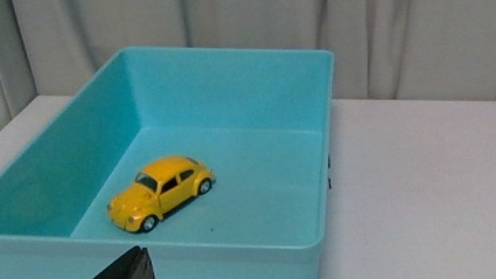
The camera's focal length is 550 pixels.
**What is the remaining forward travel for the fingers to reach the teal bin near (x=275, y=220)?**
308 millimeters.

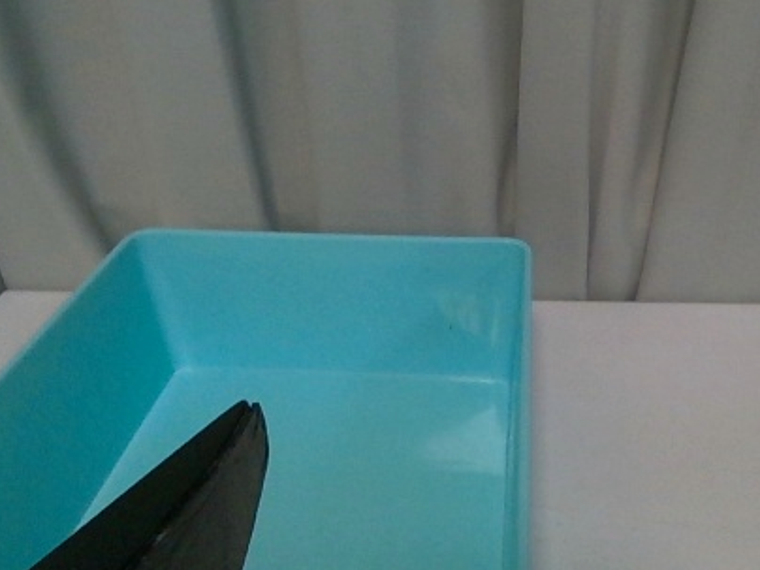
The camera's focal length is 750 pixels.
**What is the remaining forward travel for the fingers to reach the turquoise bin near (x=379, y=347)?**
303 millimeters.

